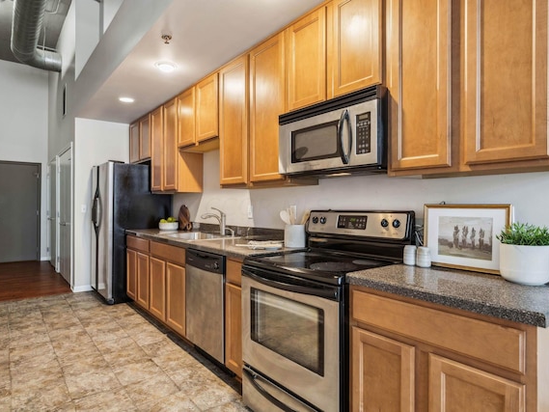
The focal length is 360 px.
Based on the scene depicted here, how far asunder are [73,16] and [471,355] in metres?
5.82

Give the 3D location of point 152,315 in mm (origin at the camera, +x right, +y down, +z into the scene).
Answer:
(-1236, 1117, 3644)

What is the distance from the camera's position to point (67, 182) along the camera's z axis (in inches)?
213

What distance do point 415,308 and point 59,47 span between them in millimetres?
6928

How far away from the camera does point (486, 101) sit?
1436 millimetres

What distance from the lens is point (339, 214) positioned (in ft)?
7.63

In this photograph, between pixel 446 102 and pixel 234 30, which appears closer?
pixel 446 102

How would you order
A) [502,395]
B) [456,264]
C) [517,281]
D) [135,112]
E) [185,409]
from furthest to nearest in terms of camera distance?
[135,112], [185,409], [456,264], [517,281], [502,395]

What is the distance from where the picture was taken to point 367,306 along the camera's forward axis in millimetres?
1500

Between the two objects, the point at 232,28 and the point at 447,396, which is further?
the point at 232,28

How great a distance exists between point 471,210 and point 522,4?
0.85 m

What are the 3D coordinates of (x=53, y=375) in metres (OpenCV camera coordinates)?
(-1.52, 1.17, 2.46)

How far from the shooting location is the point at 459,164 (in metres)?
1.54

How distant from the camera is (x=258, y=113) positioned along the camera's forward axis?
2.60 meters

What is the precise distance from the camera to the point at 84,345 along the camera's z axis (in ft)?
9.74

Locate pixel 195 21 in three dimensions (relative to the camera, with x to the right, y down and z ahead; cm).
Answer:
(-50, -117, 228)

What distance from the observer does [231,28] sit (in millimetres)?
2381

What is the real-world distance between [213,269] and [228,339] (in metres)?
0.47

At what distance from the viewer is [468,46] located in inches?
58.2

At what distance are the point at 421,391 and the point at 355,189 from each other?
1.28 meters

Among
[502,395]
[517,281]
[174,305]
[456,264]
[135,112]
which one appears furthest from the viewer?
[135,112]

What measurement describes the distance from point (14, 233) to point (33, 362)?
5.47 meters

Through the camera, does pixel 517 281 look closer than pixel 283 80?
Yes
